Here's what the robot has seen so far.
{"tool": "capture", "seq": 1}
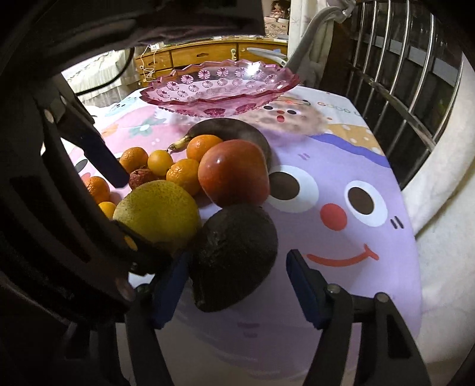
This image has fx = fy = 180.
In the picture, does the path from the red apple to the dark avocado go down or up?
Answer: Down.
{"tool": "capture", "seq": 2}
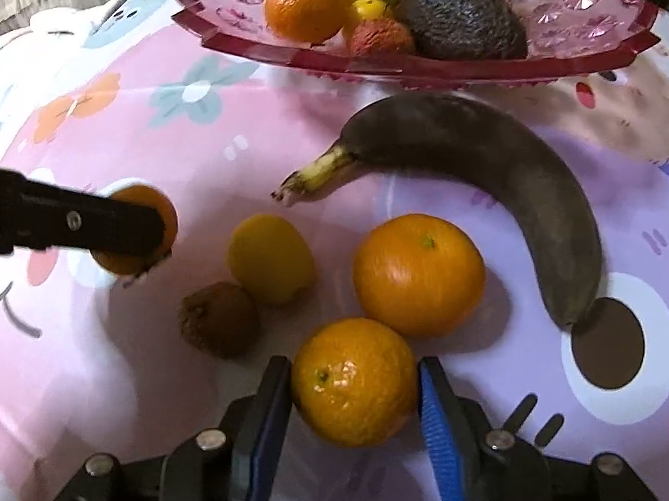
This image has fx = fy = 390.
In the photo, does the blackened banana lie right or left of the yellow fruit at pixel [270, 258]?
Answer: Right.
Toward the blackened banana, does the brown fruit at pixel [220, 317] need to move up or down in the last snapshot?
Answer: Up.
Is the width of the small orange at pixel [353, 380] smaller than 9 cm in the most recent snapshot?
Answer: Yes.
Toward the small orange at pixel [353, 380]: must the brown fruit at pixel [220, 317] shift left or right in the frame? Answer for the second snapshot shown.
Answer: Right.
